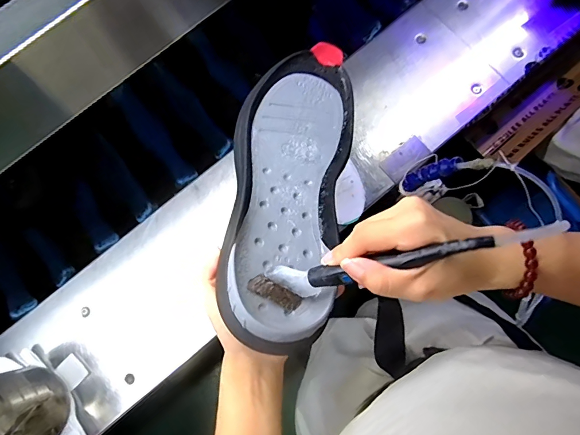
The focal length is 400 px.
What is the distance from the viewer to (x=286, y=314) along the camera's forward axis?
0.318 meters

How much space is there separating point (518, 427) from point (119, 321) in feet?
2.063

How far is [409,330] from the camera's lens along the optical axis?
0.438 metres

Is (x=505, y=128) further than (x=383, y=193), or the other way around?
(x=505, y=128)

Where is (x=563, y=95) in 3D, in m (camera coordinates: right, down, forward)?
(0.557, -0.248, 0.812)

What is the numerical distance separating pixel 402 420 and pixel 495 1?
816 millimetres

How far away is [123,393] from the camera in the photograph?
2.156 feet

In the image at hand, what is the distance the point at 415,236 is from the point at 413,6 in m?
0.686

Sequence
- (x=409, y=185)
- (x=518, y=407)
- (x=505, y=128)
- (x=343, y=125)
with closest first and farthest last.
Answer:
(x=518, y=407) → (x=343, y=125) → (x=409, y=185) → (x=505, y=128)

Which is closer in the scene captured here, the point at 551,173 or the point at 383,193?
the point at 383,193

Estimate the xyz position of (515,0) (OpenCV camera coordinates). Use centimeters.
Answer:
(44.4, -42.6, 78.4)

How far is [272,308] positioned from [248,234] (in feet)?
0.212

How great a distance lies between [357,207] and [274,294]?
371 mm

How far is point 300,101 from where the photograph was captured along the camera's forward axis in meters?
0.418

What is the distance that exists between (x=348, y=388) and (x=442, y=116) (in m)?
0.507

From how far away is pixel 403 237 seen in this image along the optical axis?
0.253 m

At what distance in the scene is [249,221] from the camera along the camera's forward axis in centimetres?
34.0

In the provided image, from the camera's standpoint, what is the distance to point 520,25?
0.788 m

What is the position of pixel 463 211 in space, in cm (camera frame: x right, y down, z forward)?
(30.7, -1.1, 70.3)

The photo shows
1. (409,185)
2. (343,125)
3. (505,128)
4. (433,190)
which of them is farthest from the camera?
(505,128)

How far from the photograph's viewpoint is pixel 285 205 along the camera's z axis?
0.361 metres

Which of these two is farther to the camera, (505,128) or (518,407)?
(505,128)

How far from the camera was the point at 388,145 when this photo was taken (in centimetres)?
70.4
